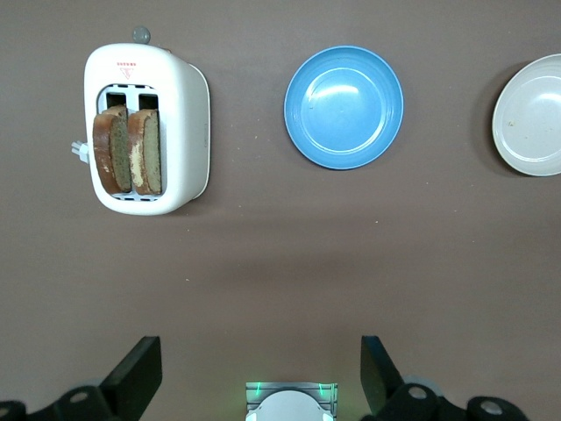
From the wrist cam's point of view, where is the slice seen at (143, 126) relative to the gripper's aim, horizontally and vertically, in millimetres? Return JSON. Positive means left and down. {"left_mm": 156, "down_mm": -144}
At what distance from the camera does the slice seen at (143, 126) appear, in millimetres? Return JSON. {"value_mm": 399}
